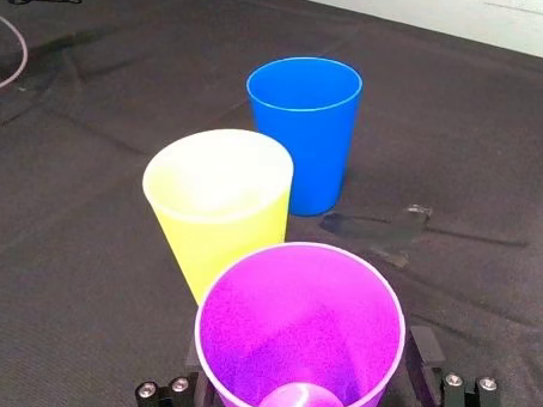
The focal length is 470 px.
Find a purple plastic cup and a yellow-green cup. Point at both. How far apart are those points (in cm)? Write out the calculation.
Purple plastic cup: at (299, 323), depth ~ 18.2 cm
Yellow-green cup: at (218, 184), depth ~ 22.8 cm
Difference in the image plane ~ 6.6 cm
Depth difference = 22.8 - 18.2 = 4.6 cm
Straight-line distance = sqrt(difference in the image plane**2 + depth difference**2) = sqrt(6.6**2 + 4.6**2) = 8.0 cm
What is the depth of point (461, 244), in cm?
27.7
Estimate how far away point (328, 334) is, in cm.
18.3
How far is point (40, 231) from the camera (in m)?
0.297
